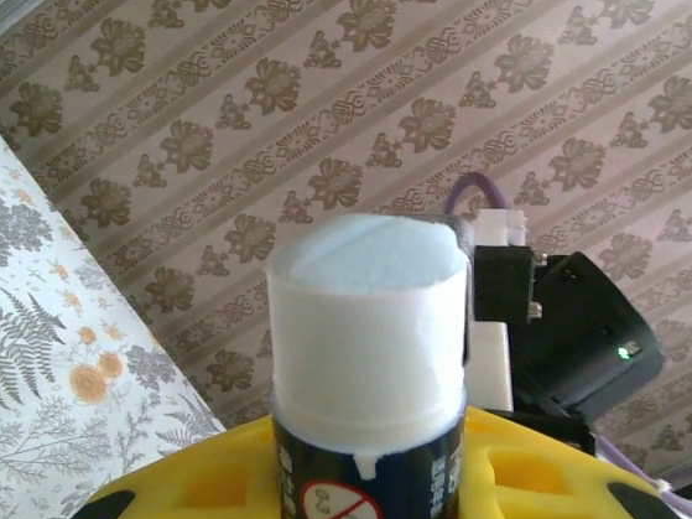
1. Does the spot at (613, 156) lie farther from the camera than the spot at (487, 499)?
yes
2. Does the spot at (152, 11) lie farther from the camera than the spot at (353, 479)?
yes
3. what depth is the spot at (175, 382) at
23.6 inches
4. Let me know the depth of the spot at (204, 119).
23.9 inches
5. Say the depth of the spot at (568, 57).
22.2 inches
